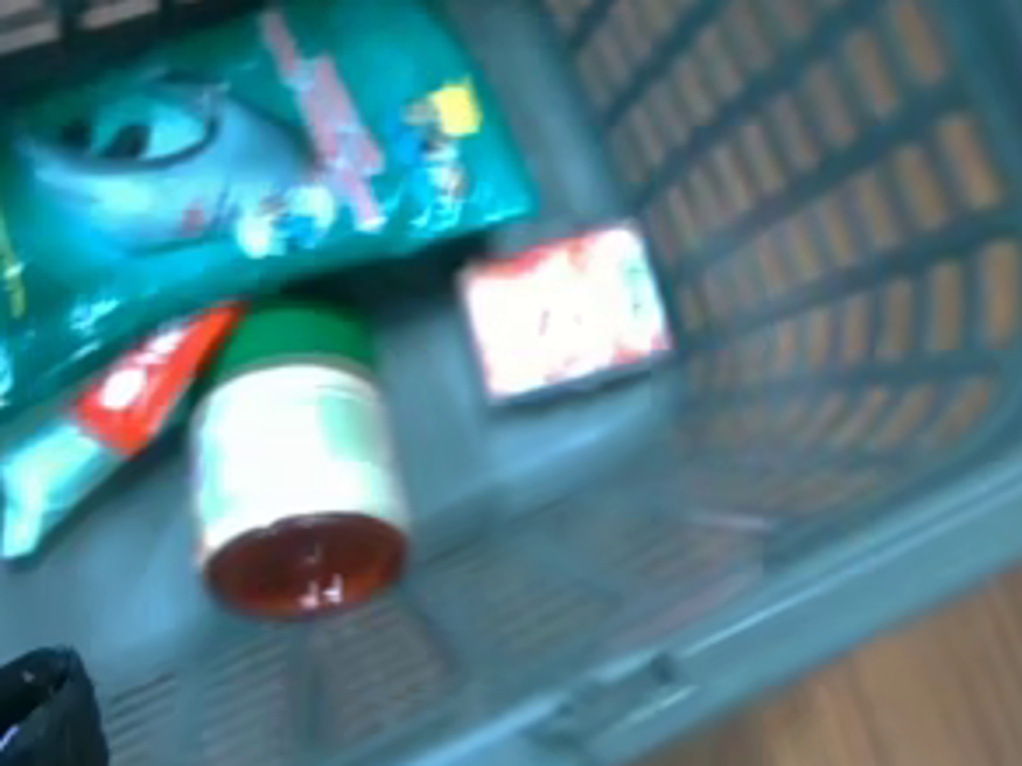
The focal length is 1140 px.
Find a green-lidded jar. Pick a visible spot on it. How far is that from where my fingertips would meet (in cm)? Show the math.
Where the fingertips would meet: at (644, 711), depth: about 9.5 cm
Green-lidded jar: at (295, 480), depth: about 34.2 cm
Forward = object depth - fingertip depth = 34.2 - 9.5 = 24.7 cm
Right of the fingertips: about -10.8 cm
Down from the fingertips: about 1.8 cm
Total distance = sqrt(forward^2 + right^2 + down^2) = sqrt(24.7^2 + (-10.8)^2 + 1.8^2) = 27.0 cm
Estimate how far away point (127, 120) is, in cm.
40.9
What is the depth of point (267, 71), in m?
0.422
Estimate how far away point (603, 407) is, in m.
0.459
